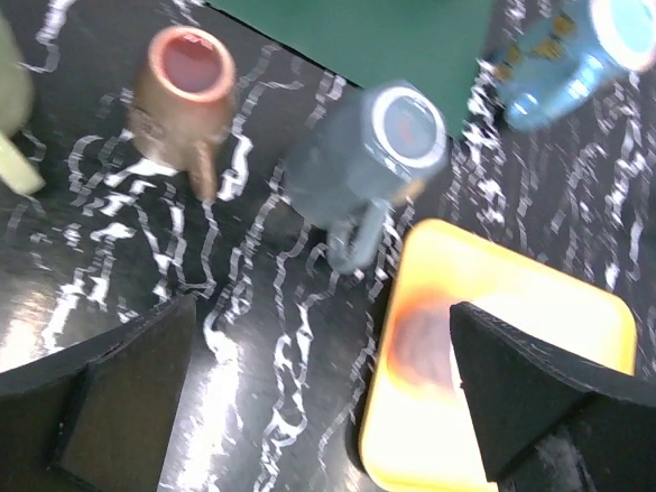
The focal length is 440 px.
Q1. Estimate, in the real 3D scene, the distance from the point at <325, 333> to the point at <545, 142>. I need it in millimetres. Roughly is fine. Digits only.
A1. 325

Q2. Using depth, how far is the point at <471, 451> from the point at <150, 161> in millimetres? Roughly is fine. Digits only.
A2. 349

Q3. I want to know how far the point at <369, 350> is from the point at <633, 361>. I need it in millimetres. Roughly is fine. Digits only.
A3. 338

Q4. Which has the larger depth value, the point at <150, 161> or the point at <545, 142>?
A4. point at <545, 142>

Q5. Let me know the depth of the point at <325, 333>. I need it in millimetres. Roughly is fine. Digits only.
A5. 336

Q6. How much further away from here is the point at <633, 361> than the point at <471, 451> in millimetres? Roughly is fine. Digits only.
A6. 107

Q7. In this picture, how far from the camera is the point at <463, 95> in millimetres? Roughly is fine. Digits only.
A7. 428

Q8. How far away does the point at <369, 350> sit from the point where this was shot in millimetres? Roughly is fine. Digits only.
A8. 350

